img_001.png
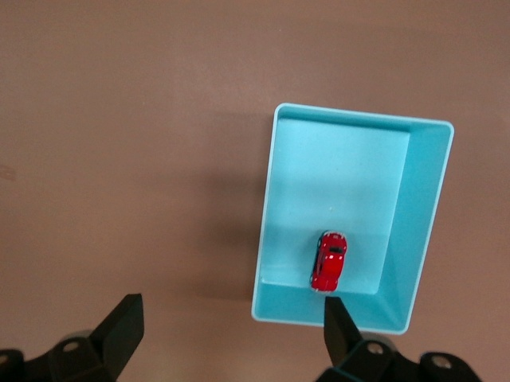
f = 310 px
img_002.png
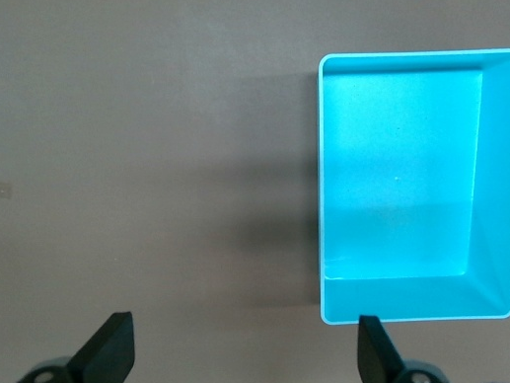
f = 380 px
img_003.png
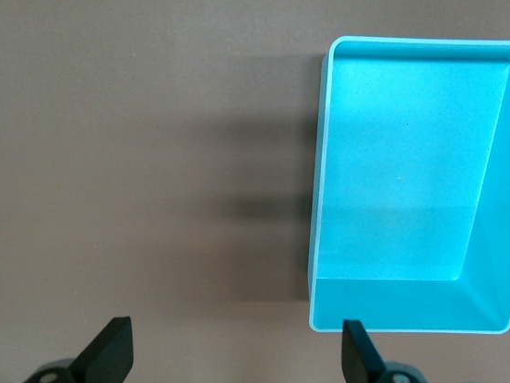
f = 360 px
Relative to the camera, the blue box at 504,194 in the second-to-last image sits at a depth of 457 mm.
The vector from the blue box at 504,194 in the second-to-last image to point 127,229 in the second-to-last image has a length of 506 mm.
